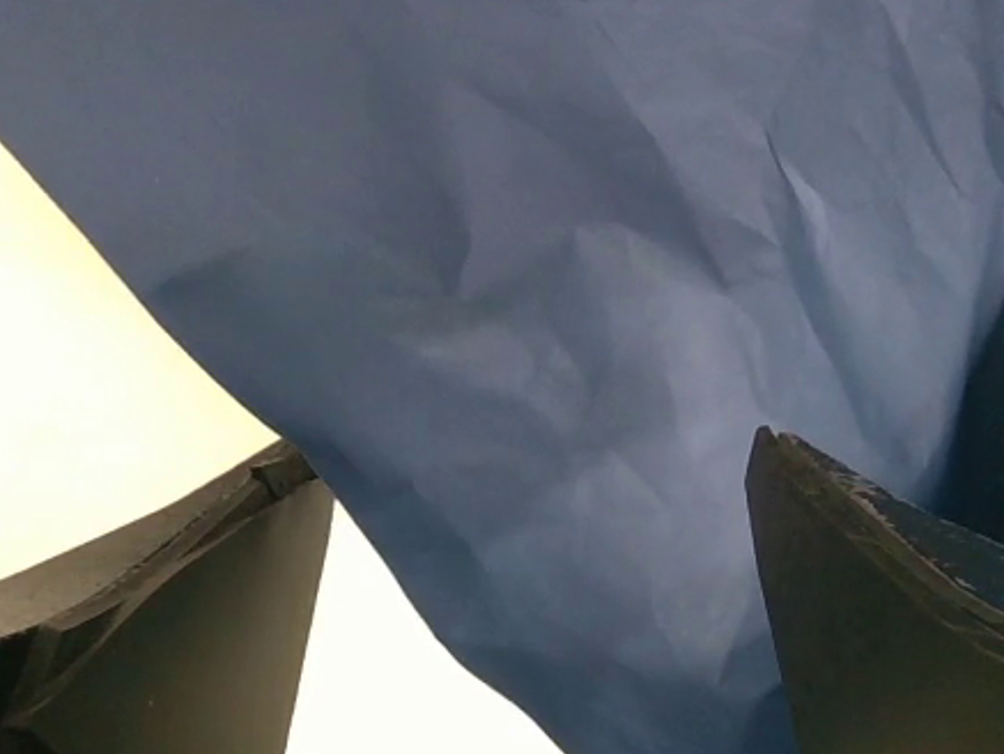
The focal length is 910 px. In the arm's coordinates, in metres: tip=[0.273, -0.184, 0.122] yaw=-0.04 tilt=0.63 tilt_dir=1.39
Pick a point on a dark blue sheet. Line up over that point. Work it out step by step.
Dark blue sheet: at (593, 198)
Spot straight below the gripper: (508, 321)
Gap right in the picture ~ 0.023 m
Gap up in the picture ~ 0.031 m
Picture right, in the arm's axes = (cos(yaw), sin(yaw)) = (cos(-0.04), sin(-0.04)) = (0.999, -0.040)
Picture up, in the arm's axes = (-sin(yaw), cos(yaw)) = (0.040, 0.999)
Move = gap right * picture right + gap up * picture up = 0.023 * (0.999, -0.040) + 0.031 * (0.040, 0.999) = (0.024, 0.030) m
Target = tip + move = (0.273, -0.184) + (0.024, 0.030) = (0.297, -0.154) m
Distance to move = sqrt(0.024**2 + 0.030**2) = 0.038 m
Lined up already (within 0.02 m)? 0.038 >= 0.02, so no
